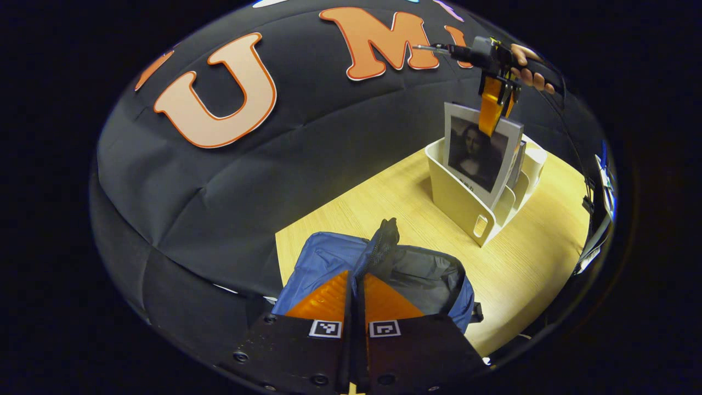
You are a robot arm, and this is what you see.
1. please estimate depth for pixel (236,291)
49.6 centimetres
2. please estimate depth for the blue schoolbag at (428,277)
29.1 centimetres
3. please estimate depth for the book at (476,153)
25.6 centimetres
4. please estimate depth for the white bookshelf at (466,197)
30.7 centimetres
5. please estimate depth for pixel (337,186)
59.8 centimetres
6. please estimate depth for pixel (278,99)
31.4 centimetres
